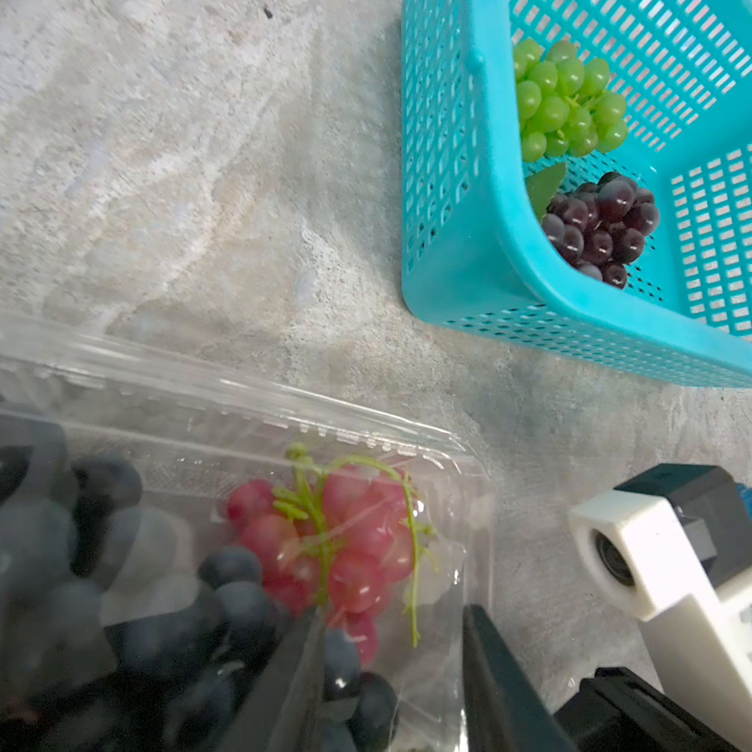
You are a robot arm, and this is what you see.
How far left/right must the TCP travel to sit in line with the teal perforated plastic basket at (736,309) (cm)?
27.1 cm to the right
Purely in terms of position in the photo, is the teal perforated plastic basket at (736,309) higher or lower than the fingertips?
higher
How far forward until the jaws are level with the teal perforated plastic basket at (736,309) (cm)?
26.0 cm
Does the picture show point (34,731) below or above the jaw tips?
below
